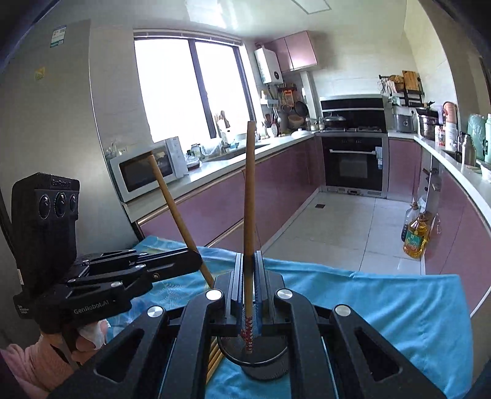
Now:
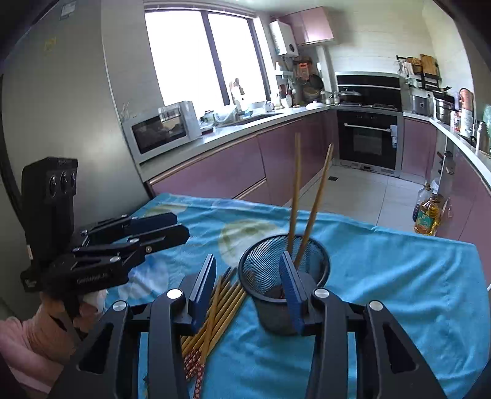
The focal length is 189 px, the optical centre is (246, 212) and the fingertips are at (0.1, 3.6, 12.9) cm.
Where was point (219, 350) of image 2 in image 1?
[207, 390]
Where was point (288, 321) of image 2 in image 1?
[267, 366]
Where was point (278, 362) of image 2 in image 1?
out of view
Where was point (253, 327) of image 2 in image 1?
[237, 373]
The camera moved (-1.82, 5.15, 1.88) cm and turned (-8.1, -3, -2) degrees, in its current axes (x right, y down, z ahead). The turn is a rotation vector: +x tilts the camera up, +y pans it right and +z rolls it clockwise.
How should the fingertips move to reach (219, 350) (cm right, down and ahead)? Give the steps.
Match in image 1: (207, 390)
Lens distortion: too large to triangulate
Depth by eye ≈ 18.2 cm
Right of the camera ≈ -3.3 cm
Down from the camera ≈ 16.6 cm
Offset = (right, down, depth) − fingertips = (-3.3, 16.6, 18.2) − (0.1, 3.6, 12.9) = (-3.4, 13.0, 5.3) cm
Between the fingers? no
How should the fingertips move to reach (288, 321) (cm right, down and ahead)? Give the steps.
Match in image 1: (267, 366)
Lens distortion: too large to triangulate
Depth by eye ≈ 16.4 cm
Right of the camera ≈ 4.2 cm
Down from the camera ≈ 11.0 cm
Offset = (right, down, depth) − fingertips = (4.2, 11.0, 16.4) − (0.1, 3.6, 12.9) = (4.1, 7.4, 3.5) cm
Between the fingers? no
